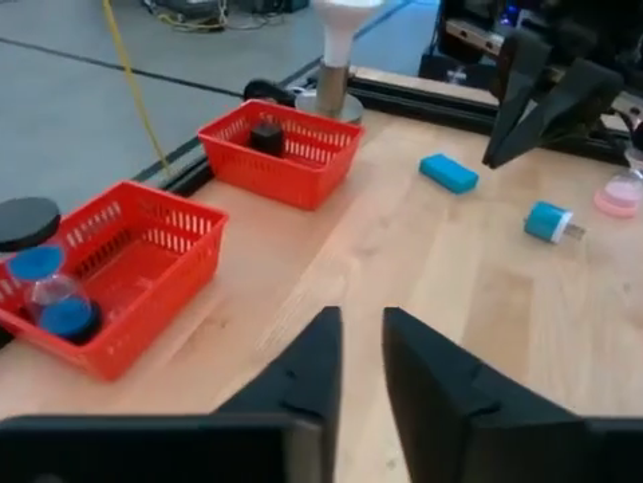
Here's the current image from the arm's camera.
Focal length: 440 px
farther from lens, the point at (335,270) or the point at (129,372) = The point at (335,270).
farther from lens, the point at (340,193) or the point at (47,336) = The point at (340,193).
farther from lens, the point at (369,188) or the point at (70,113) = The point at (70,113).
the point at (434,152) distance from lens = 56.4 centimeters.
